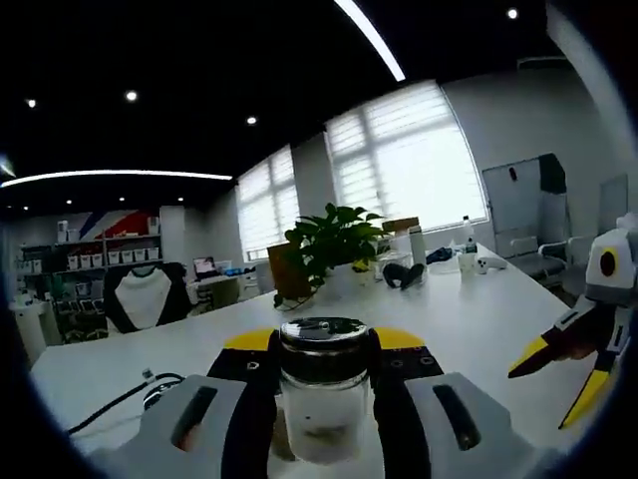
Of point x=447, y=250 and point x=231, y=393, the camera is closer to point x=231, y=393.
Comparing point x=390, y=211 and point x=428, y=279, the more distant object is point x=390, y=211.
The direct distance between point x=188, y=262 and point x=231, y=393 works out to 17ft.
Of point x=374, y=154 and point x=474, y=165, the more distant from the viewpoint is point x=374, y=154.
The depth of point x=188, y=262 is 13ft.
